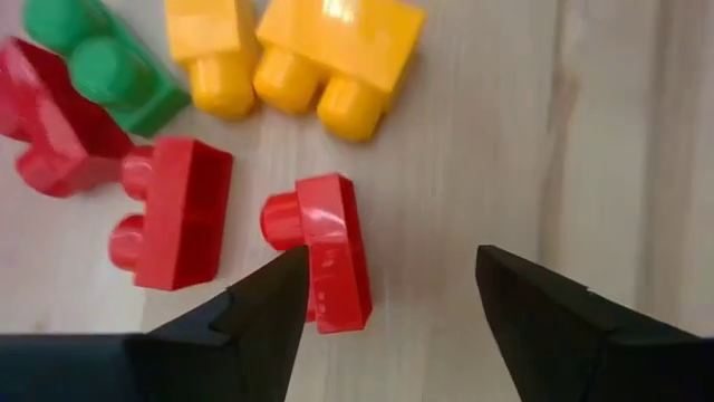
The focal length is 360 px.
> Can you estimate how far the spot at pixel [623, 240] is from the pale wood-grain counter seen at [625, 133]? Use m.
0.053 m
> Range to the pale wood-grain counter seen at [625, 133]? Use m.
0.176 m
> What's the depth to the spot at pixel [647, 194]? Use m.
0.174 m
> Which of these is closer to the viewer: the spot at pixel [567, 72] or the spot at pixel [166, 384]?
the spot at pixel [166, 384]
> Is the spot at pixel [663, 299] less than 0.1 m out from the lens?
no
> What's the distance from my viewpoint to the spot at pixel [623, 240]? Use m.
0.173 m
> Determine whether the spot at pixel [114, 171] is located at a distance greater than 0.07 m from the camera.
yes
